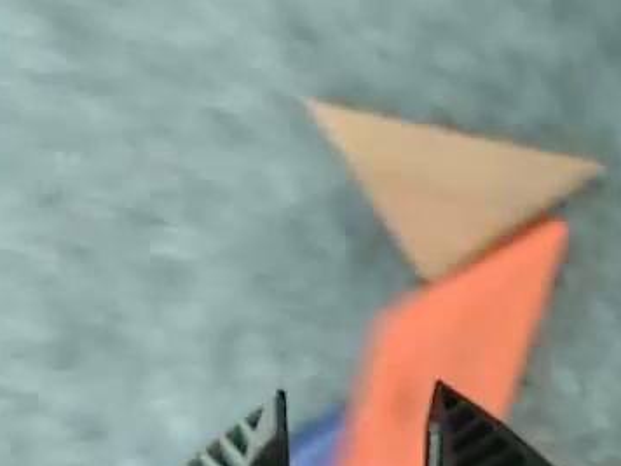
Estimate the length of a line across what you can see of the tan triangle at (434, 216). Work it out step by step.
Actual span ~ 2.5 cm
Opposite edges: (421, 278), (453, 130)
Span in pixels = sqrt((453 - 421)**2 + (278 - 130)**2) = 151 px
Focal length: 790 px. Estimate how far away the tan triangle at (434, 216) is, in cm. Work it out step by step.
Depth = focal length * actual span / span in pixels = 790 * 2.5 / 151 = 13.1 cm
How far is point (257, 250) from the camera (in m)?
0.131
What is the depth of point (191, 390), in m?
0.137
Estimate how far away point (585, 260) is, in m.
0.135
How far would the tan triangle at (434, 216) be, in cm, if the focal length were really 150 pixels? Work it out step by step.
Depth = focal length * actual span / span in pixels = 150 * 2.5 / 151 = 2.5 cm
